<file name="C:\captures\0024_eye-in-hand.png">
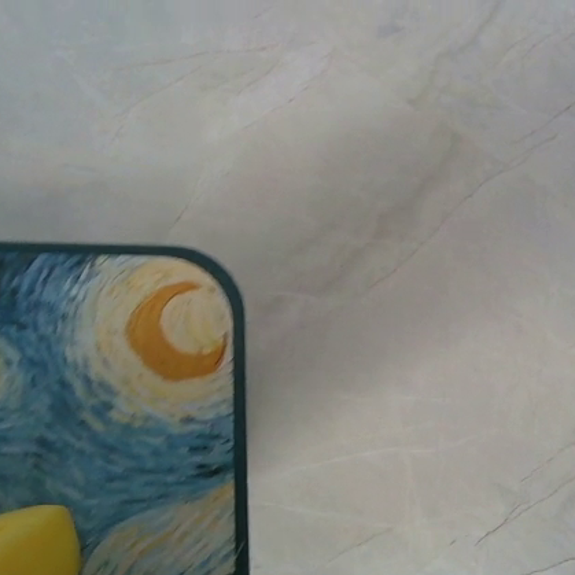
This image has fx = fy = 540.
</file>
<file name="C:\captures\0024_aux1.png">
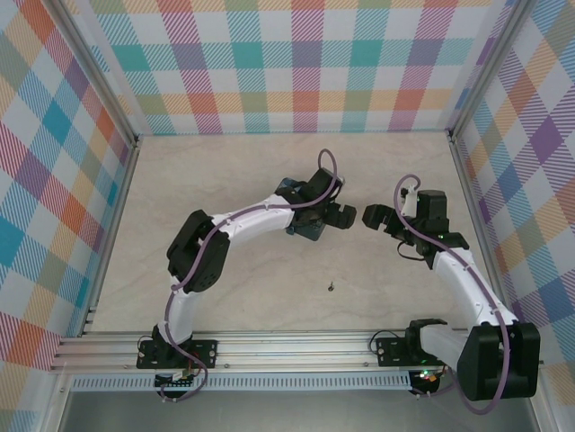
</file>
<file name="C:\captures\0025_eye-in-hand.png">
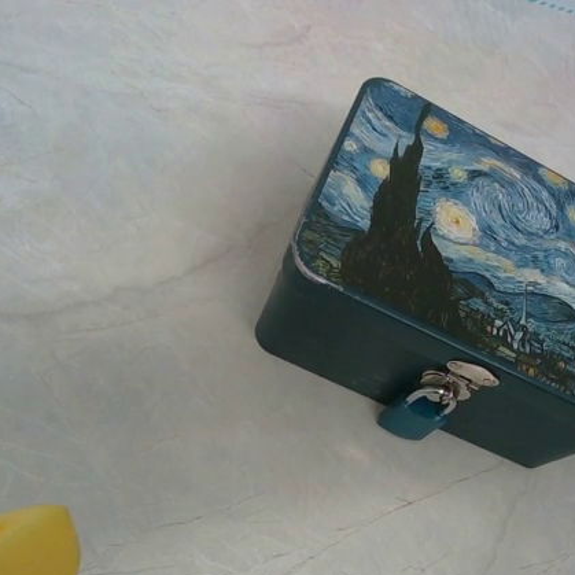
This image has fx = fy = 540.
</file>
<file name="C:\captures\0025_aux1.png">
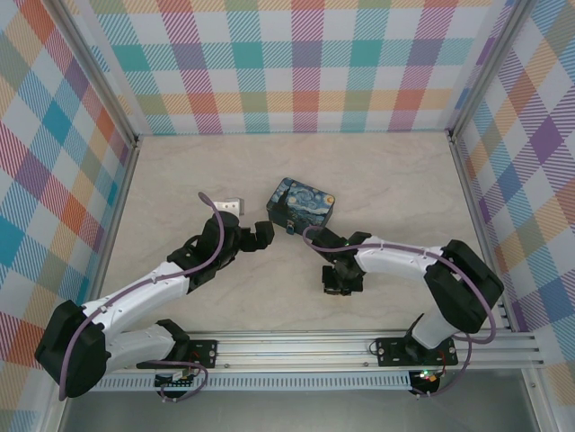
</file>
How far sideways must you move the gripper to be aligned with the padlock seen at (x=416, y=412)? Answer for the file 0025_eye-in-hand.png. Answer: 3.3 cm to the right.
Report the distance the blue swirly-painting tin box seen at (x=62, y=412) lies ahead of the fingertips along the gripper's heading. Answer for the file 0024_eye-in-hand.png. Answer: Roughly 1.5 cm.
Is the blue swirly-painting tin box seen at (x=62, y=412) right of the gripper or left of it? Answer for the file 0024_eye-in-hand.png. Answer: left
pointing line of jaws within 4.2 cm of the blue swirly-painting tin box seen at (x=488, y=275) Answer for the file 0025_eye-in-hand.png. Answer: No.
